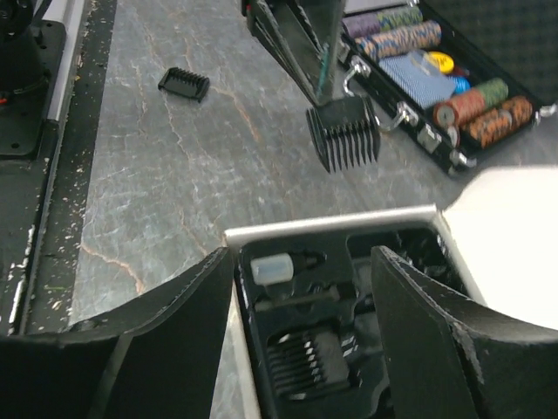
Looking from the camera, on which side of the black comb attachment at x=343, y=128 would you fail to find the small black cylinder at x=3, y=65, left or right?
right
To slide the small black cylinder at x=3, y=65 toward the centre of the photo, which side of it should I push, left or right?
left
If you index the photo as a matrix with rows counted from the top, does the black comb attachment sit in an earlier row than the small black cylinder at x=3, y=65?
no
